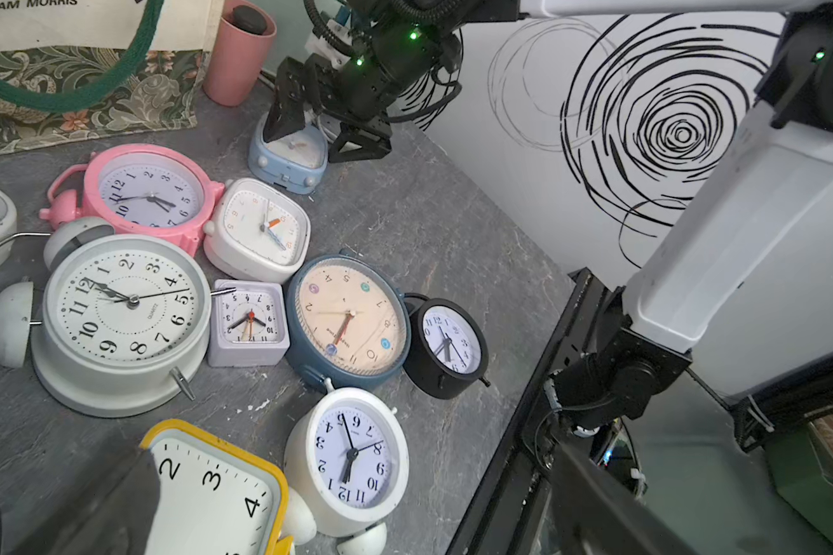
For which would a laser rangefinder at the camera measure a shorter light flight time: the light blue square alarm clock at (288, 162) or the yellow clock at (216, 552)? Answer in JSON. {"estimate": "the yellow clock"}
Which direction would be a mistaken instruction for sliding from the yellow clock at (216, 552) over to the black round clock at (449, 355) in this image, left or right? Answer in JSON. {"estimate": "left"}
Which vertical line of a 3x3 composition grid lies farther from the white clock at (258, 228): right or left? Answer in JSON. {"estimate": "right"}
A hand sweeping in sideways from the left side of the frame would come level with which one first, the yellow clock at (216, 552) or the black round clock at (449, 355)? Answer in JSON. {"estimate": "the yellow clock"}
